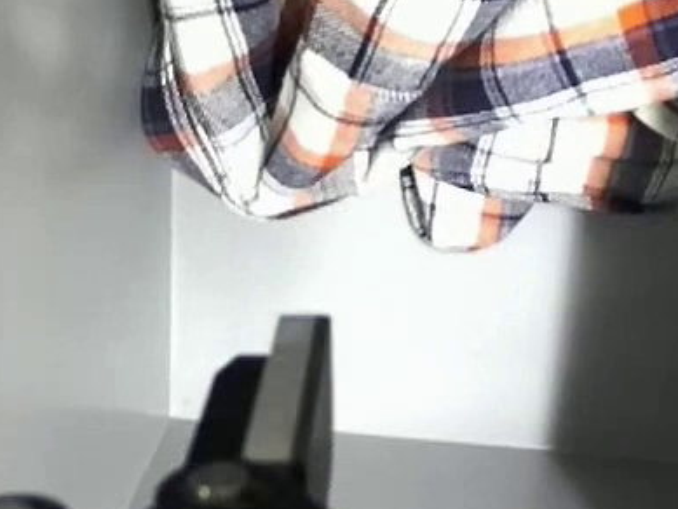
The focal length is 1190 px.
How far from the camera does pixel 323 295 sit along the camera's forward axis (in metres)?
0.773

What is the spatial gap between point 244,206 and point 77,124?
0.128 meters

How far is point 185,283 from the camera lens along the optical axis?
2.549ft

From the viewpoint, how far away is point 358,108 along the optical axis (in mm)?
558

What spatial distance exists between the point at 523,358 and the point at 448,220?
0.377ft

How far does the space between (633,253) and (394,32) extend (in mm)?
285

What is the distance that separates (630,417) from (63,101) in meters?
0.438

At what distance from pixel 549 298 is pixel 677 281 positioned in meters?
0.081

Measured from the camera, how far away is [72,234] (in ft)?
1.813

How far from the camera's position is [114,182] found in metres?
0.615

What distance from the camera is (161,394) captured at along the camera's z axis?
77.5 cm

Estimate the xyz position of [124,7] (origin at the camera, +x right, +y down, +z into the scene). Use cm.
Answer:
(-10.7, -12.5, 60.8)

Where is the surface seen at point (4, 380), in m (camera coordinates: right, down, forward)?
(-0.130, 0.049, 0.479)

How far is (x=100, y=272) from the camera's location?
606mm

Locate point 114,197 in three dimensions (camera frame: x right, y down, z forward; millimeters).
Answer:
(-114, -29, 617)

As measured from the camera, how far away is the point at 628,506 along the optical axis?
2.447 ft

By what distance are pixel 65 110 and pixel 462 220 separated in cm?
27.9

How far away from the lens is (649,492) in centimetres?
76.0
